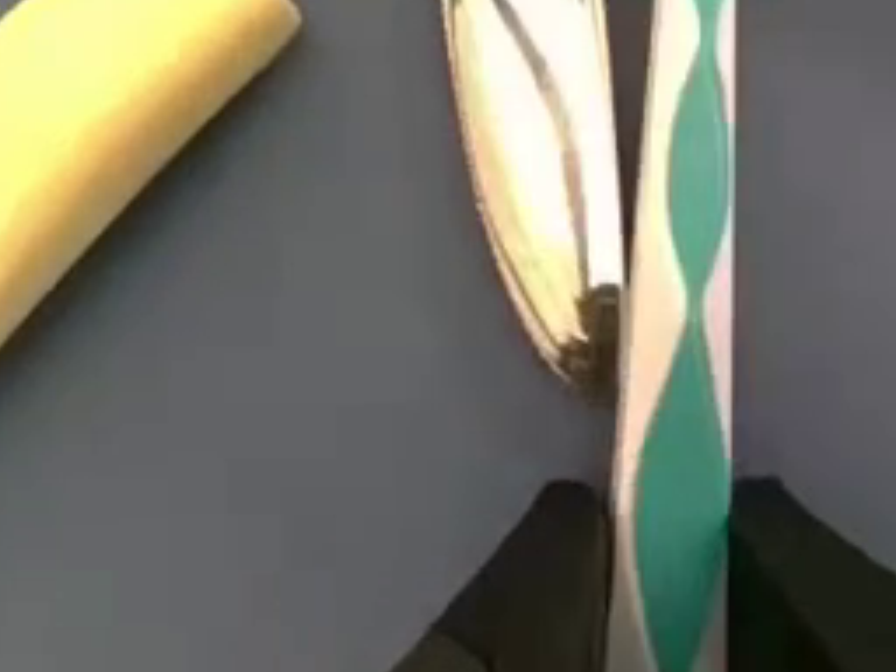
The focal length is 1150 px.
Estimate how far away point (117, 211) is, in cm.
10.6
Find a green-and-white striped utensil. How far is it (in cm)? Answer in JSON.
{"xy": [673, 257], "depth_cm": 9.6}
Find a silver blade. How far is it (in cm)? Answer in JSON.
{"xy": [519, 82], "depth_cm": 9.5}
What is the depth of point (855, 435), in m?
0.103
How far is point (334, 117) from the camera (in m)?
0.107
